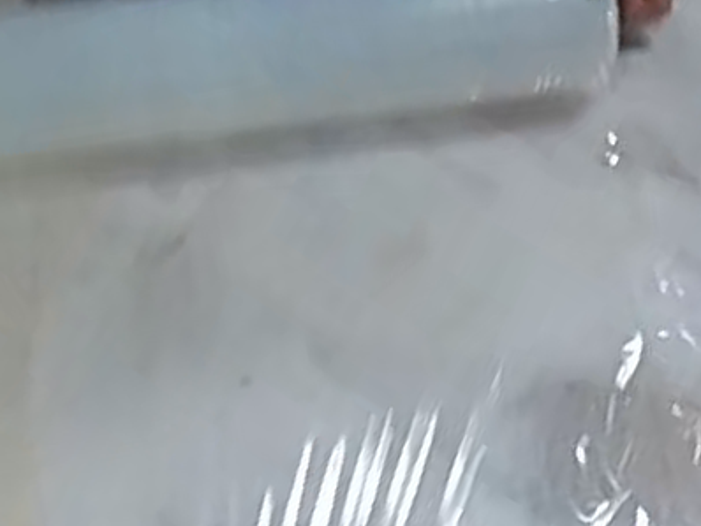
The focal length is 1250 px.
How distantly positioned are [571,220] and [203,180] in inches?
9.04

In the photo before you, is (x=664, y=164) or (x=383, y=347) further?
(x=664, y=164)

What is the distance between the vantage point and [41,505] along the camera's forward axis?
651 mm

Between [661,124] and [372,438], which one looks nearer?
[372,438]

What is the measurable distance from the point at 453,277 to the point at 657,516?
18.2 centimetres

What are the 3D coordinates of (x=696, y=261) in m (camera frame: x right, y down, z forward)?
(0.204, -0.001, 0.742)

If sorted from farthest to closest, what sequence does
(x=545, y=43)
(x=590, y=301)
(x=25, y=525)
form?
(x=545, y=43), (x=590, y=301), (x=25, y=525)

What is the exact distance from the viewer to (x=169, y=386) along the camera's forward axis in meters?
0.70

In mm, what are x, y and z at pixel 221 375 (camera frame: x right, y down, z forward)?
(-73, 63, 703)

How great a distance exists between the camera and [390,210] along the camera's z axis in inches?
30.38

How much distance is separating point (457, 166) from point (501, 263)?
8.4 centimetres

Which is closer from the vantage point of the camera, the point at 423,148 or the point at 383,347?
the point at 383,347

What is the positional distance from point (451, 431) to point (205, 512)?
5.38 inches

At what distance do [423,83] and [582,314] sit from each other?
188 mm

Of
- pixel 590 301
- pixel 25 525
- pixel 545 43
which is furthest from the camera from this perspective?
pixel 545 43

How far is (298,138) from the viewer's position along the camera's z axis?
80.3cm

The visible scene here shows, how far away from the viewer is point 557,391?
0.69 metres

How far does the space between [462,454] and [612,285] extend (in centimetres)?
14.6

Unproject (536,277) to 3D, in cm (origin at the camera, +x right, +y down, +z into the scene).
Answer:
(10.9, 0.8, 73.7)

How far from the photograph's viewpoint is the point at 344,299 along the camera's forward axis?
73.5 cm

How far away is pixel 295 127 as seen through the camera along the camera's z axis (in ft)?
2.63

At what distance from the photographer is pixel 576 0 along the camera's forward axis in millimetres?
795

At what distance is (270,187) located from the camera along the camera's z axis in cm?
78.3
